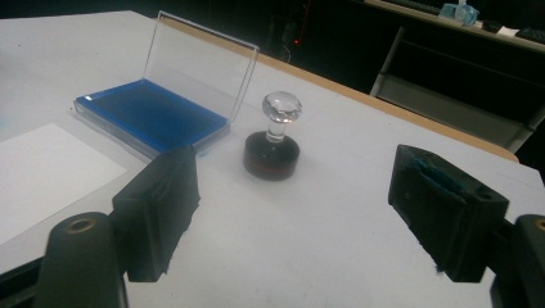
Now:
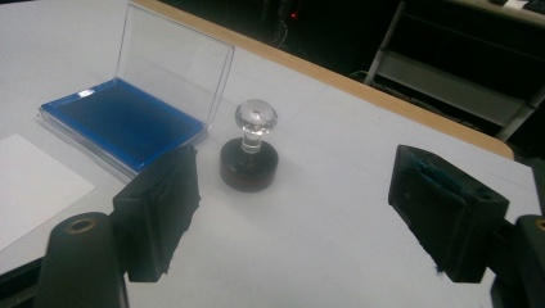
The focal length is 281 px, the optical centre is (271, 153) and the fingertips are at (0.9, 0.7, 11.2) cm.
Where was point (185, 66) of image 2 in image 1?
[208, 72]
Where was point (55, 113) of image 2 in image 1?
[89, 105]
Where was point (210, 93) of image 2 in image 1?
[231, 96]
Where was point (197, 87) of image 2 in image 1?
[219, 91]
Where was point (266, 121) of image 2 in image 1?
[293, 109]
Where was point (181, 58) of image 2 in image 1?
[204, 66]
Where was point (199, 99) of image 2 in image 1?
[222, 100]
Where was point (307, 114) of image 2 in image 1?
[322, 117]
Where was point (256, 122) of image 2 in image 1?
[284, 109]
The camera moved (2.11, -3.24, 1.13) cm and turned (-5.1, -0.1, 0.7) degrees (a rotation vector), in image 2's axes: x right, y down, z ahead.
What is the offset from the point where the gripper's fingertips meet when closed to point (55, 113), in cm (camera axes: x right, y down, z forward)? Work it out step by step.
In image 1: (89, 105)
Lens distortion: small
Without the rotation = (89, 105) rotated by (5.1, 0.1, -0.7) degrees = (85, 81)
Parallax in y = 81 - 113 = -32 px
Pixels from centre = 81 - 153 = -72 px
Depth = (focal length × move down - pixels from centre × move ahead) / parallax = (281 × (-3.24) - (-72) × 1.13) / (-32) = (-910.44 - (-81.36)) / (-32) = -829.08 / (-32) = 25.9 cm
Right of the camera ≈ -20.2 cm
Down from the camera ≈ -3.8 cm
Offset = (right, down, depth) - fingertips = (-20.2, -3.8, 25.9) - (0.9, 0.7, 11.2) = (-21.1, -4.5, 14.7) cm
Would the fingertips close on that exact spot? no
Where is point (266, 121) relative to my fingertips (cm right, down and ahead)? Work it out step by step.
In image 1: (293, 109)
Lens distortion: small
Without the rotation = (293, 109) rotated by (5.1, 0.1, -0.7) degrees = (293, 83)
Parallax in y = 83 - 121 = -38 px
Pixels from centre = 83 - 153 = -70 px
Depth = (focal length × move down - pixels from centre × move ahead) / parallax = (281 × (-3.24) - (-70) × 1.13) / (-38) = (-910.44 - (-79.1)) / (-38) = -831.34 / (-38) = 21.9 cm
Right of the camera = (x - centre x) × depth / focal length = (266 - 271) × 21.9 / 281 = -0.4 cm
Down from the camera = (y - centre y) × depth / focal length = (121 - 153) × 21.9 / 281 = -2.5 cm
Offset = (right, down, depth) - fingertips = (-0.4, -2.5, 21.9) - (0.9, 0.7, 11.2) = (-1.3, -3.2, 10.7) cm
Would the fingertips close on that exact spot? no
